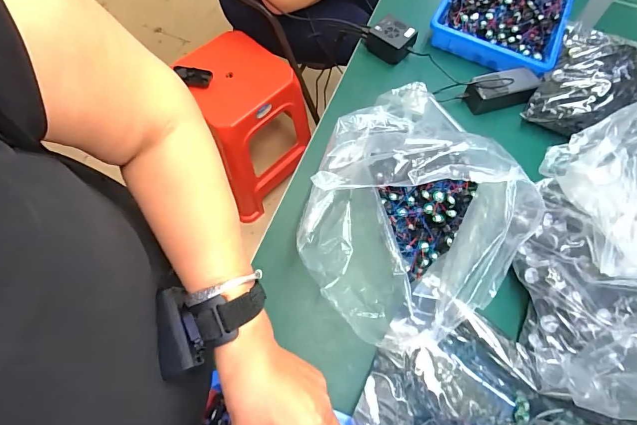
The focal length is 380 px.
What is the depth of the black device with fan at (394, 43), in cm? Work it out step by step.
Opposite edges: (369, 27), (409, 51)
Real size ≈ 9.3 cm
Size in the image = √((409 − 369)² + (51 − 27)²) = 47 px
Depth = focal length × real size ÷ size in the image = 380 × 9.3 ÷ 47 = 75.2 cm
